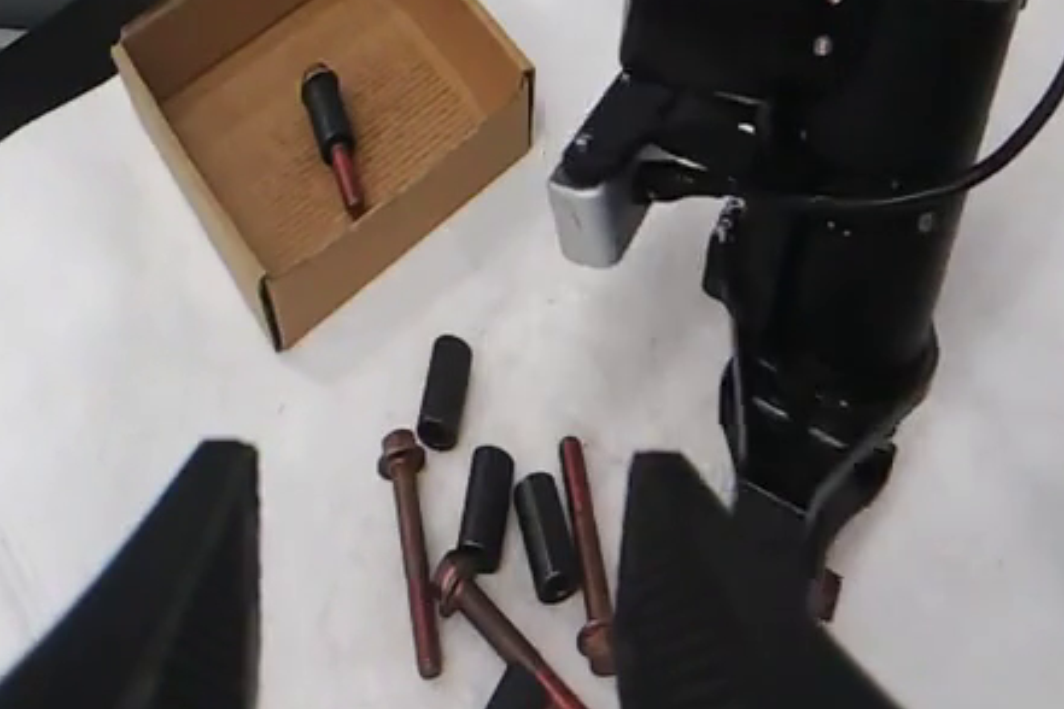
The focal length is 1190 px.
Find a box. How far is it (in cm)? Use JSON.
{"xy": [408, 218], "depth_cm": 46.1}
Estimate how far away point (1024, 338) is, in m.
0.419
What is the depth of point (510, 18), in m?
0.558
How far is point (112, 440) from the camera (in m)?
0.438
